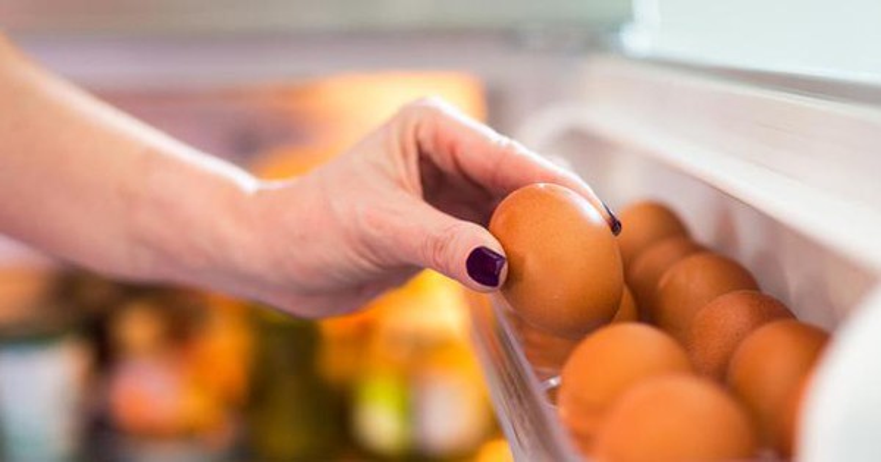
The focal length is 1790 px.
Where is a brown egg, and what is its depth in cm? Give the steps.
Position in the image: (558, 260)
Edge pixels: (524, 188), (589, 330)
Span in the image = √((589 - 524)² + (330 - 188)²) = 156 px
Real span ≈ 5.3 cm
Depth = focal length × real span / span in the image = 1790 × 5.3 / 156 = 60.8 cm
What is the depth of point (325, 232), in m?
0.729
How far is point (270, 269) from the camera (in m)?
0.767
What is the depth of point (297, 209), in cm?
74.2
